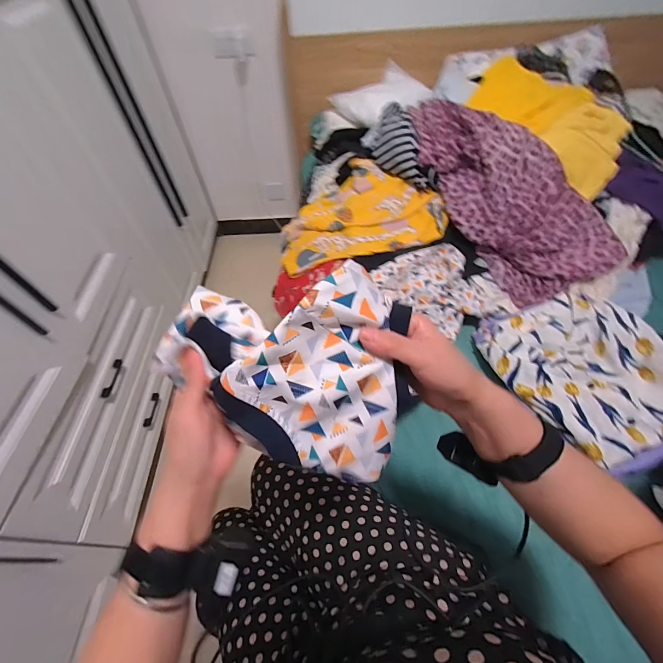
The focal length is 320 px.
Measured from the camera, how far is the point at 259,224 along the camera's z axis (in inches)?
67.23

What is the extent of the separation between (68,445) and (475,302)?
0.966 m

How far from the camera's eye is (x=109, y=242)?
2.989 feet

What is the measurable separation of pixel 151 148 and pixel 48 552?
46.52 inches

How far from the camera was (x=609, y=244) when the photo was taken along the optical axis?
0.724 meters

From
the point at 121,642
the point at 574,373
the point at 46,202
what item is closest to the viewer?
the point at 121,642

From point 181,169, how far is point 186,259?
0.354 m

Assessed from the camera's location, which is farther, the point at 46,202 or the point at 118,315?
the point at 118,315

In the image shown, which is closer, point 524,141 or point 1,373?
point 1,373

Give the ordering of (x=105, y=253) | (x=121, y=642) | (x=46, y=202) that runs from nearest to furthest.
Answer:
(x=121, y=642)
(x=46, y=202)
(x=105, y=253)

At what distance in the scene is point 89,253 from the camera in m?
0.835

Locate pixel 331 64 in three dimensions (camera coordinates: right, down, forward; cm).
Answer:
(-0.1, -98.5, 119.4)

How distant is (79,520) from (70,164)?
856mm

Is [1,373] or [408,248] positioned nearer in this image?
[1,373]

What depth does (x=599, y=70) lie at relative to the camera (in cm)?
96.0

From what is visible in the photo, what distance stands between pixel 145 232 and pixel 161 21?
971 mm

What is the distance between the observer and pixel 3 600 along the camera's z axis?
0.580 metres

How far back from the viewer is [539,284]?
2.489ft

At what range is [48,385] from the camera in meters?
0.684

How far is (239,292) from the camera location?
168.1 centimetres

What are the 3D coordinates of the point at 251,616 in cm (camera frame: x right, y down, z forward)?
(-11.8, 41.9, 47.6)

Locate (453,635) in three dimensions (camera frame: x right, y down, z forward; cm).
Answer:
(9.0, 22.4, 23.9)

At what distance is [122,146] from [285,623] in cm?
126.2
